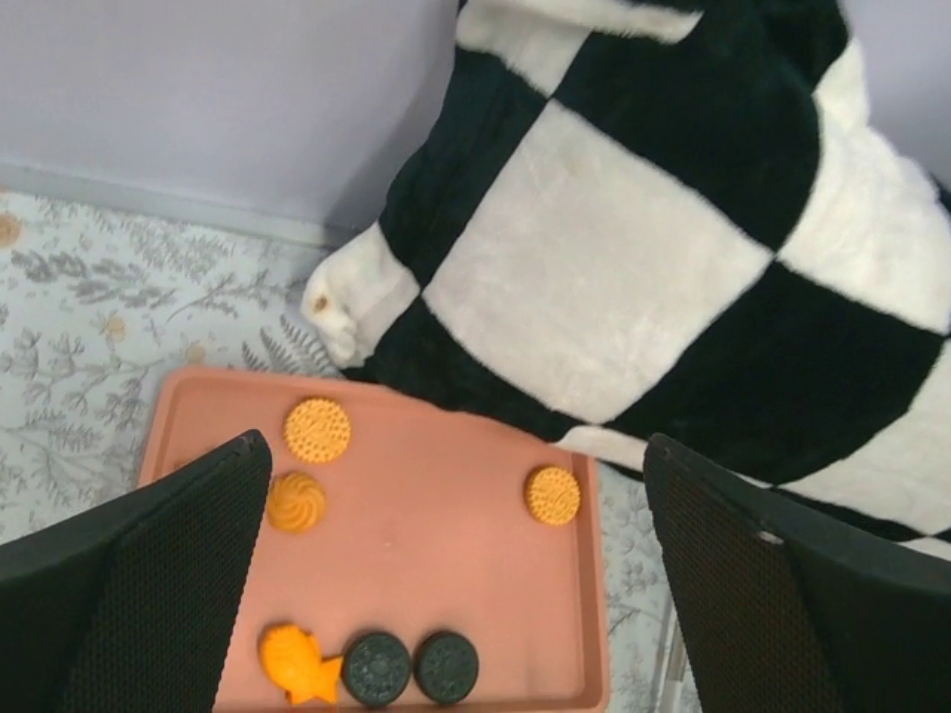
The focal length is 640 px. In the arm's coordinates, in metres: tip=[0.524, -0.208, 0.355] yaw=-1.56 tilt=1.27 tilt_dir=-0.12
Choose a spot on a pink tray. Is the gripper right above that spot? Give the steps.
Pink tray: pixel (427, 556)
Where the gripper would land: (276, 552)
Error right in the picture ≈ 0.108 m
Error up in the picture ≈ 0.001 m
Picture right, in the arm's axes = (cos(yaw), sin(yaw)) = (cos(-1.56), sin(-1.56)) = (0.011, -1.000)
Picture up, in the arm's axes = (-sin(yaw), cos(yaw)) = (1.000, 0.011)
Move = error right × picture right + error up × picture up = 0.108 × (0.011, -1.000) + 0.001 × (1.000, 0.011) = (0.002, -0.108) m
New position = tip + move = (0.524, -0.208) + (0.002, -0.108) = (0.526, -0.316) m
Length of the move = √(0.002² + (-0.108)²) = 0.108 m
Lined up (within 0.02 m)? 0.108 ≥ 0.02, so no
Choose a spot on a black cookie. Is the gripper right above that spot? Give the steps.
Black cookie: pixel (445, 669)
Where the gripper would land: (276, 552)
Error right in the picture ≈ 0.118 m
Error up in the picture ≈ -0.074 m
Picture right, in the arm's axes = (cos(yaw), sin(yaw)) = (cos(-1.56), sin(-1.56)) = (0.011, -1.000)
Picture up, in the arm's axes = (-sin(yaw), cos(yaw)) = (1.000, 0.011)
Move = error right × picture right + error up × picture up = 0.118 × (0.011, -1.000) + (-0.074) × (1.000, 0.011) = (-0.073, -0.119) m
New position = tip + move = (0.524, -0.208) + (-0.073, -0.119) = (0.451, -0.327) m
Length of the move = √((-0.073)² + (-0.119)²) = 0.140 m
Lined up (within 0.02 m)? 0.140 ≥ 0.02, so no
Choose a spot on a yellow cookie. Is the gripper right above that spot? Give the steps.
Yellow cookie: pixel (318, 424)
Where the gripper would land: (276, 552)
Error right in the picture ≈ 0.019 m
Error up in the picture ≈ 0.089 m
Picture right, in the arm's axes = (cos(yaw), sin(yaw)) = (cos(-1.56), sin(-1.56)) = (0.011, -1.000)
Picture up, in the arm's axes = (-sin(yaw), cos(yaw)) = (1.000, 0.011)
Move = error right × picture right + error up × picture up = 0.019 × (0.011, -1.000) + 0.089 × (1.000, 0.011) = (0.089, -0.018) m
New position = tip + move = (0.524, -0.208) + (0.089, -0.018) = (0.613, -0.226) m
Length of the move = √(0.089² + (-0.018)²) = 0.091 m
Lined up (within 0.02 m)? 0.091 ≥ 0.02, so no
